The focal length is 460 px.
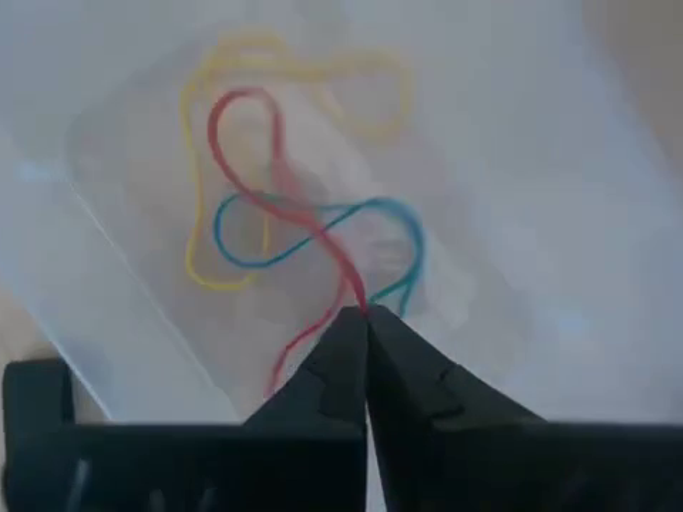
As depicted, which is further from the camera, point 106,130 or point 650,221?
point 650,221

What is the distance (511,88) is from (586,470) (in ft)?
0.537

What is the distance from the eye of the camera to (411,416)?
0.067 m

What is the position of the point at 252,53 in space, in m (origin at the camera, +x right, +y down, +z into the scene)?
(-0.031, -0.071, 0.159)

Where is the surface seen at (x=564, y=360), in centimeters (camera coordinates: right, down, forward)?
(8.7, 4.1, 18.9)

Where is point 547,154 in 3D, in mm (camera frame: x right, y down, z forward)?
(76, -38, 178)

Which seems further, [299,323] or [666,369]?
[666,369]

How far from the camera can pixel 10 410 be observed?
14.9cm

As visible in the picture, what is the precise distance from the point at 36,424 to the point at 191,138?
11.3 cm

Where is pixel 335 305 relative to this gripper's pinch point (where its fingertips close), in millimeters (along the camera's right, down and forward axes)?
(-5, 0, 63)

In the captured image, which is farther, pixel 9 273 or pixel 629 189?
pixel 629 189

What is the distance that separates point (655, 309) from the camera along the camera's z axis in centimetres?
19.1

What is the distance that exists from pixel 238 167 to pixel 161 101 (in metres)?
0.035

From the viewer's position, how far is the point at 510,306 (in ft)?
0.597

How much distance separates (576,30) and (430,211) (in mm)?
85

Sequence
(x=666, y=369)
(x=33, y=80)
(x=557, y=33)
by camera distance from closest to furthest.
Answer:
(x=33, y=80)
(x=557, y=33)
(x=666, y=369)

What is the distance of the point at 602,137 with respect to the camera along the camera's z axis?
0.180 metres

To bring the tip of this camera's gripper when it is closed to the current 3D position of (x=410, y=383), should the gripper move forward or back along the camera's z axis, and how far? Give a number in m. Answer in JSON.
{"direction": "back", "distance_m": 0.040}

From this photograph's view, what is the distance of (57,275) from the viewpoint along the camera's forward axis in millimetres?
160

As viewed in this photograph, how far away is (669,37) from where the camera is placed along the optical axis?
0.588 ft

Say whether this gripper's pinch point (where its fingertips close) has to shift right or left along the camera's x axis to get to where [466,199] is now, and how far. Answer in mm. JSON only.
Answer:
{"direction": "right", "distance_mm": 43}

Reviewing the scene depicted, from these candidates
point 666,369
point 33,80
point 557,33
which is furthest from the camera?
point 666,369

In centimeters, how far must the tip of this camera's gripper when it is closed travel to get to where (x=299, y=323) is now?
6.5

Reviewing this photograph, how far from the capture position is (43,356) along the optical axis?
163 millimetres

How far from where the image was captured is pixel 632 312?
7.48 inches

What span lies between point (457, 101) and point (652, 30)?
7.8 cm

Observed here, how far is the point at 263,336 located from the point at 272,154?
0.066 metres
